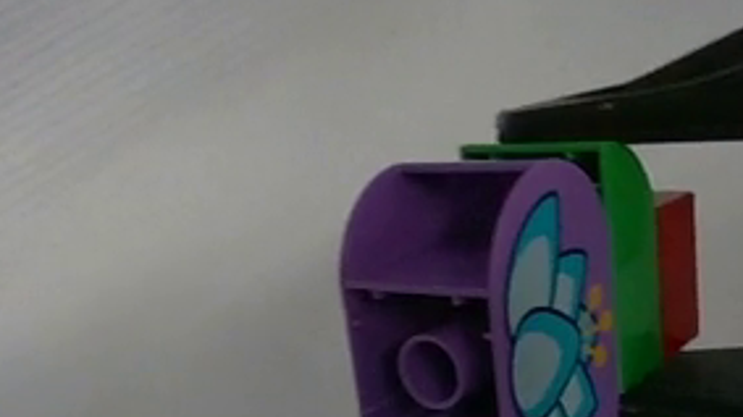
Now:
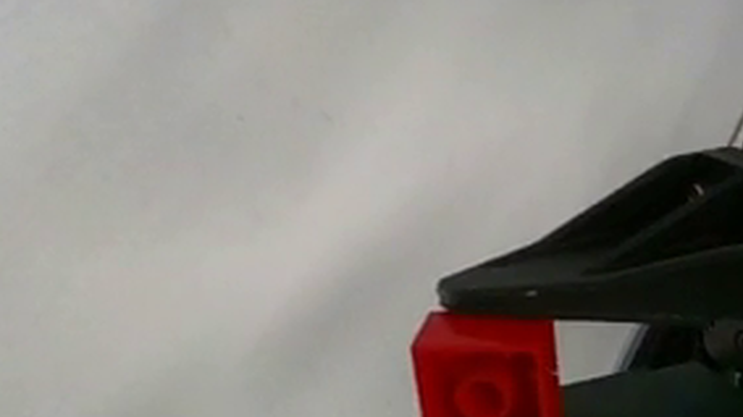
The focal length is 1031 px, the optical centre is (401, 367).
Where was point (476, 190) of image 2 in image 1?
hidden
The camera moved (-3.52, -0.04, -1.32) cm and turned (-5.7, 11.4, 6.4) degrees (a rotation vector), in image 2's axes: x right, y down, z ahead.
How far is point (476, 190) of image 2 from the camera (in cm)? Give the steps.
Match in image 1: hidden, so can't triangulate
Estimated depth: about 45.7 cm
